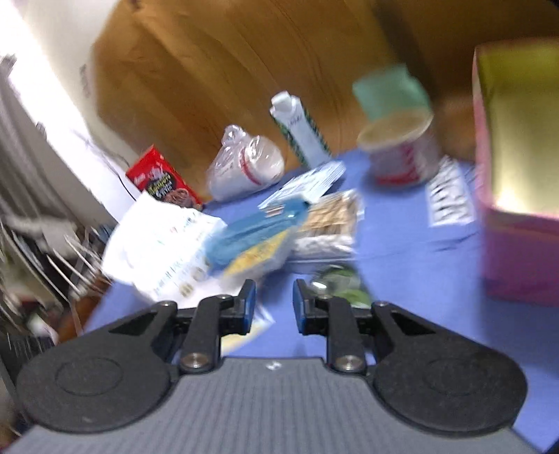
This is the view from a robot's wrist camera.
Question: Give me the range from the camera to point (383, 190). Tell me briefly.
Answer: That's 256 mm.

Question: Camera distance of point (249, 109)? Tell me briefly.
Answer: 479 mm.

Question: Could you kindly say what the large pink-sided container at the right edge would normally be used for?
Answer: It would normally be used for holding or storing things.

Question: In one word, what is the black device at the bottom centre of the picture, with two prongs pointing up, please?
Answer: Gripper

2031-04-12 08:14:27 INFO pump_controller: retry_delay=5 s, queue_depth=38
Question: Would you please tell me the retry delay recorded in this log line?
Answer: 5 s

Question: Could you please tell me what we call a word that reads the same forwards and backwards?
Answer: A palindrome

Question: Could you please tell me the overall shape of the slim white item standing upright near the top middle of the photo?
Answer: Roughly cylindrical, like a bottle

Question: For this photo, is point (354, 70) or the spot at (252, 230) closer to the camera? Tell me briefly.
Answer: The spot at (252, 230) is nearer.

